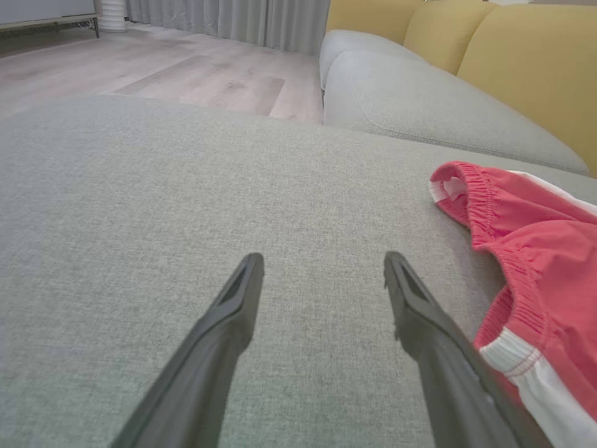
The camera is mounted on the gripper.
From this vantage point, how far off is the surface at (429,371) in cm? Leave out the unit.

7.1

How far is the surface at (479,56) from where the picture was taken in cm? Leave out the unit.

125.5

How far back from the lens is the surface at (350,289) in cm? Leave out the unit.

17.2

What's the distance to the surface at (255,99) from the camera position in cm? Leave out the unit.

171.5

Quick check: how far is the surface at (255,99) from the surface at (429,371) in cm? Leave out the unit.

181.2

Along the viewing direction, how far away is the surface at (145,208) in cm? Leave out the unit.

20.6

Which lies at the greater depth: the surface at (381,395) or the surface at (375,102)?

surface at (375,102)

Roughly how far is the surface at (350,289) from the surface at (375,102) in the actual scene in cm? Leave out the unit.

60.4

